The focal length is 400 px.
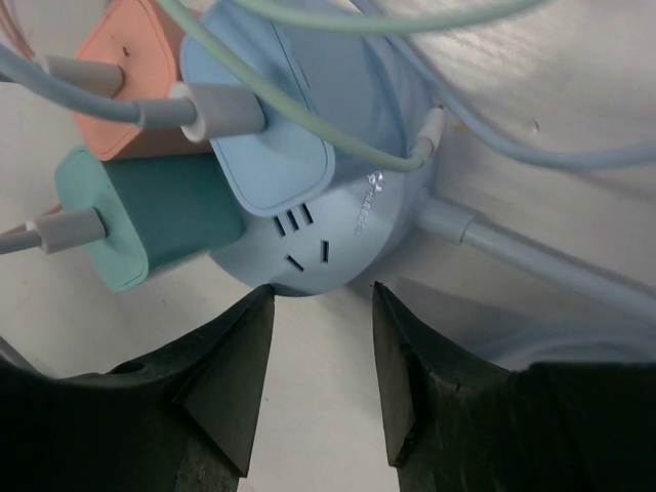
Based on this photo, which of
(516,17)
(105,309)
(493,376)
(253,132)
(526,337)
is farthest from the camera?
(105,309)

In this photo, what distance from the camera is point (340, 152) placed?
85mm

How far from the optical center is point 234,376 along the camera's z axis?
93mm

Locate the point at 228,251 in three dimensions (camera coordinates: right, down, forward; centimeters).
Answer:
(-4.1, 0.3, 15.4)

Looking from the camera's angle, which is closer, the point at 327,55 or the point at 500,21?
the point at 327,55

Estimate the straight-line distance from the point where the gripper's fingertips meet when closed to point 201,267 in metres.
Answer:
0.084

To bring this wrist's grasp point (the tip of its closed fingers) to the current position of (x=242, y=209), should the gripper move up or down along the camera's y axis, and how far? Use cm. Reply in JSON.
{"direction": "up", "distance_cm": 3.1}

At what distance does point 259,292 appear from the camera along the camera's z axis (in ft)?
0.426

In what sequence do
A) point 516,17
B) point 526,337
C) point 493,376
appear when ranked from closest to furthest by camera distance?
point 493,376 < point 516,17 < point 526,337

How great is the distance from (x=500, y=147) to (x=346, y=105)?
0.058 m

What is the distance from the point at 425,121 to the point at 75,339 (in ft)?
0.972

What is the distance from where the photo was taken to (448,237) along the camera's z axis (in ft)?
0.451

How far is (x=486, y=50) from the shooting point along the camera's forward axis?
0.389ft

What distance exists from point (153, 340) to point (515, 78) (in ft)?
0.765

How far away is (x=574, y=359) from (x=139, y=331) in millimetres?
232

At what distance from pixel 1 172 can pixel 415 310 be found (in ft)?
0.972

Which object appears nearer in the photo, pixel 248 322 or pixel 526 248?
pixel 248 322

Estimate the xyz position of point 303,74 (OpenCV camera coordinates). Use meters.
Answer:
(-0.007, -0.035, 0.084)

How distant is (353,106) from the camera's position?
93 millimetres

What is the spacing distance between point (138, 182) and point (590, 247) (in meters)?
0.135

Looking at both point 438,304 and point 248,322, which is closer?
point 248,322

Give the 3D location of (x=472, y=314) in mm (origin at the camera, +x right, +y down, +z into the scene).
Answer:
(49, 25, 144)

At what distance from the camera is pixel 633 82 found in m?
0.105

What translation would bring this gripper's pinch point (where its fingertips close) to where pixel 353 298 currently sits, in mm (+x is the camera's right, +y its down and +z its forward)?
(12, 4, 17)

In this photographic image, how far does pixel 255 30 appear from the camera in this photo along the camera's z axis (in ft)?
0.278

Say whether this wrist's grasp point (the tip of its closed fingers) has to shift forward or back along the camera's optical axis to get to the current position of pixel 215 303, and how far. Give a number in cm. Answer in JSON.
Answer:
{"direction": "forward", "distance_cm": 5.8}

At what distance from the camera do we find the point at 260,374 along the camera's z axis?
0.124m
